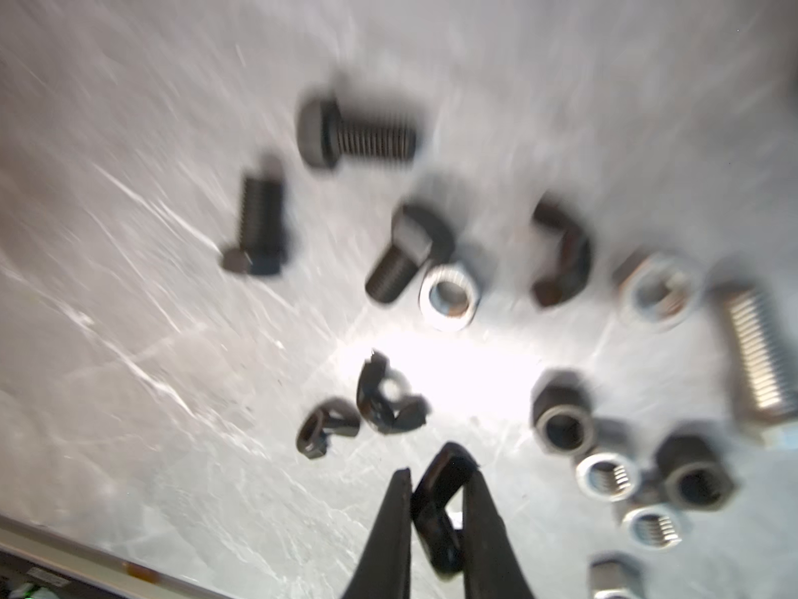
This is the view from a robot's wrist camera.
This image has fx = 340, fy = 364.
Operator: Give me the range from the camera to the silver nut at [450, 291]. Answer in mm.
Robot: 138
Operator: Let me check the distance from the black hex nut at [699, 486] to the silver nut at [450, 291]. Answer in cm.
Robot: 12.0
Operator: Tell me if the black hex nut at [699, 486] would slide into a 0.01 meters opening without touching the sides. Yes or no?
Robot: no
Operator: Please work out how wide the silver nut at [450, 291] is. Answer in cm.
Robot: 2.5
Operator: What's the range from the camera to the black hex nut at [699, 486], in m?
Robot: 0.132
